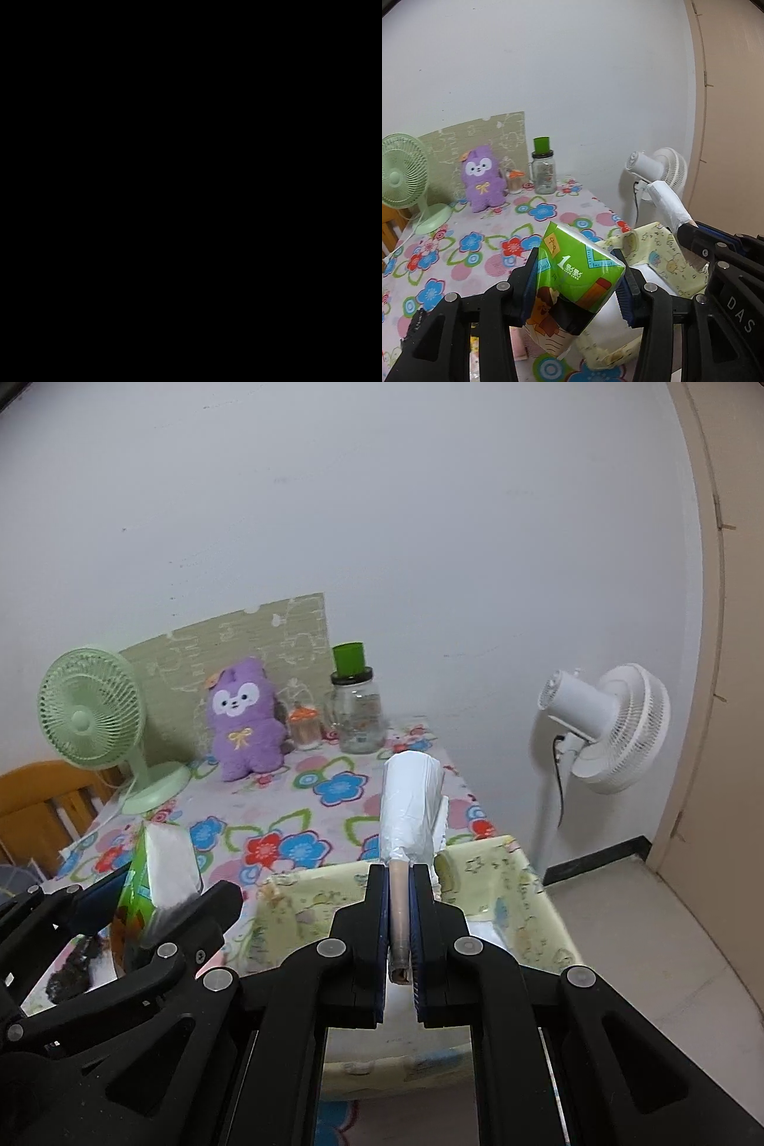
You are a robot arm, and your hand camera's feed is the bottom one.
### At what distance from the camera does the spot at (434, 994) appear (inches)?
2.5

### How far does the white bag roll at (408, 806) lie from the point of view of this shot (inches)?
5.3

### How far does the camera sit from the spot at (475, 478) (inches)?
21.4

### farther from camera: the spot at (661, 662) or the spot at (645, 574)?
spot at (661, 662)

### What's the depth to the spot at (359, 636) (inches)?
26.8

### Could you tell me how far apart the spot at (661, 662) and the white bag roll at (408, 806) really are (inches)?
41.7

